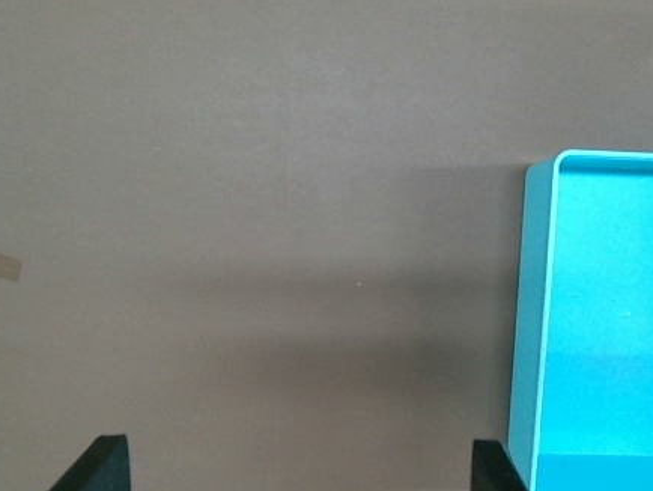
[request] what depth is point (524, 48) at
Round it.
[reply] Its depth is about 55 cm.
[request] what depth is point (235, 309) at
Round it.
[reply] Its depth is about 59 cm.
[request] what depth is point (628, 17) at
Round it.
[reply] Its depth is about 55 cm.
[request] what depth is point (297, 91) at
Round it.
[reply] Its depth is about 56 cm.
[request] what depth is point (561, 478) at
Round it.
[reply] Its depth is about 56 cm.
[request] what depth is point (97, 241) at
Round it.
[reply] Its depth is about 58 cm.
